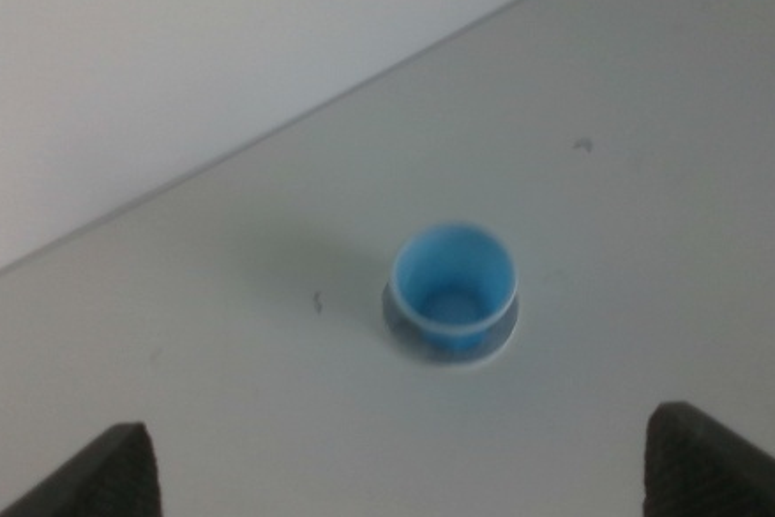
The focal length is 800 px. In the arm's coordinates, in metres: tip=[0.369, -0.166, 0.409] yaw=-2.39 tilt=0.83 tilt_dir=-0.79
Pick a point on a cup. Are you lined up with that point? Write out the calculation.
Cup: at (452, 288)
Where the gripper would land, going straight down: below the picture
Error right in the picture ≈ 0.026 m
Error up in the picture ≈ 0.201 m
Picture right, in the arm's axes = (cos(yaw), sin(yaw)) = (cos(-2.39), sin(-2.39)) = (-0.731, -0.683)
Picture up, in the arm's axes = (-sin(yaw), cos(yaw)) = (0.683, -0.731)
Move = error right × picture right + error up × picture up = 0.026 × (-0.731, -0.683) + 0.201 × (0.683, -0.731) = (0.118, -0.165) m
Goal = tip + move = (0.369, -0.166) + (0.118, -0.165) = (0.487, -0.331) m
Distance to move = √(0.118² + (-0.165)²) = 0.203 m
Lined up (within 0.02 m)? 0.203 ≥ 0.02, so no
